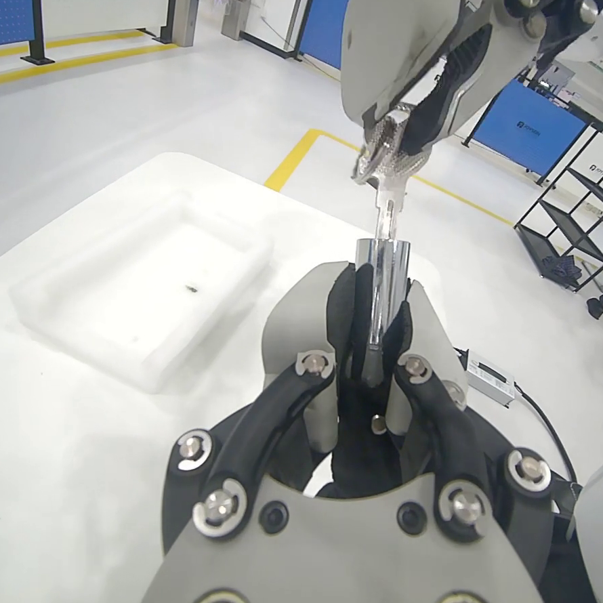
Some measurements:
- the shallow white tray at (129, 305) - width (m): 0.166
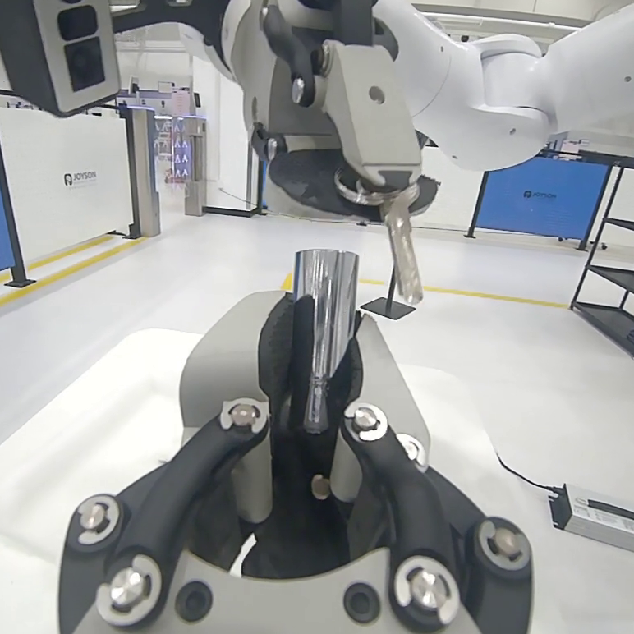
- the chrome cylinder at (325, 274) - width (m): 0.014
